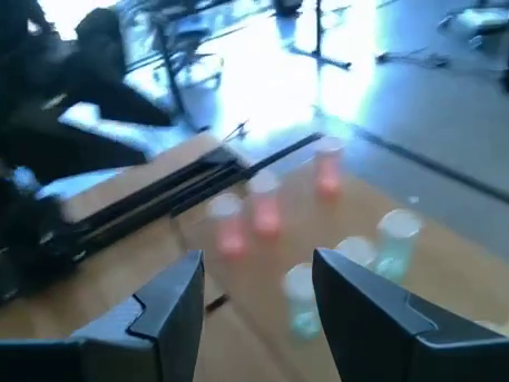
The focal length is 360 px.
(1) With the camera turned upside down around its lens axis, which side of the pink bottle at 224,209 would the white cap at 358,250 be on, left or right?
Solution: left
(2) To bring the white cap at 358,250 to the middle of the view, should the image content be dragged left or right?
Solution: left
